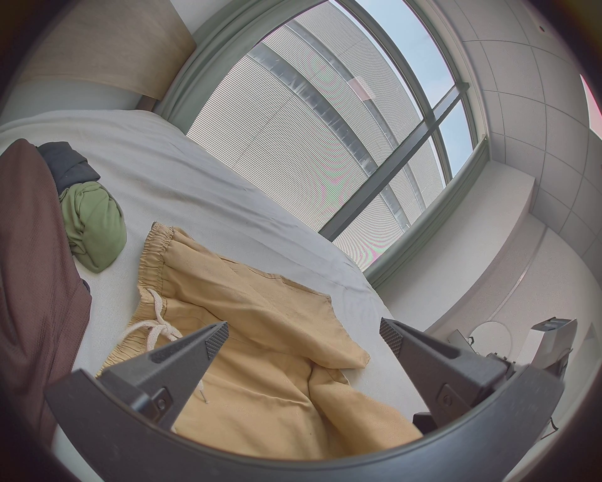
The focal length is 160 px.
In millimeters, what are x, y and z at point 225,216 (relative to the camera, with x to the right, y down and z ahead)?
(-209, -69, 427)

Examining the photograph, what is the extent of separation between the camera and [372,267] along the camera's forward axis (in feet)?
5.72

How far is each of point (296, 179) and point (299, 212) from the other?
0.29 meters

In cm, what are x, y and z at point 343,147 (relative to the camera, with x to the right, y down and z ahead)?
(34.0, -75.0, 117.6)

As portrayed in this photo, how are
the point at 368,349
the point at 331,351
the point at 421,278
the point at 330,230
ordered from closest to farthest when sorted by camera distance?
the point at 331,351 < the point at 368,349 < the point at 330,230 < the point at 421,278

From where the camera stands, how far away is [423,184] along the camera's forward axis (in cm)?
147.4

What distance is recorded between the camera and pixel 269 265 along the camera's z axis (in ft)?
1.35

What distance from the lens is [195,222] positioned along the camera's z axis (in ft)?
1.03

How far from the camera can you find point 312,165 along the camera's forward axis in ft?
3.92

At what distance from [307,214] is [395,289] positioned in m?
1.45

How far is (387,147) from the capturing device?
1.26 m

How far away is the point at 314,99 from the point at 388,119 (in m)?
0.70

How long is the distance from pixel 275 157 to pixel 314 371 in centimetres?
120.7

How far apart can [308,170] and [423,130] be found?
4.041 ft

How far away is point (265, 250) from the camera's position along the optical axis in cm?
45.2

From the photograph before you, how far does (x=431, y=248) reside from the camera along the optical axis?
1.69 metres

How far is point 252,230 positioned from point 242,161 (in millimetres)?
799

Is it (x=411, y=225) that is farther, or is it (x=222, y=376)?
(x=411, y=225)

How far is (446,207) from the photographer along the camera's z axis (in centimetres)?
153.4

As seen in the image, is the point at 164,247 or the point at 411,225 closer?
the point at 164,247

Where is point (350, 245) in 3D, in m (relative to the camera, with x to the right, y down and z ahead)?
(0.496, 0.047, 1.602)

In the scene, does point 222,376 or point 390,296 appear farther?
point 390,296

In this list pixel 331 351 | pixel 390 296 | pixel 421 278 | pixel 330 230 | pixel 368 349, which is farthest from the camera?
pixel 390 296
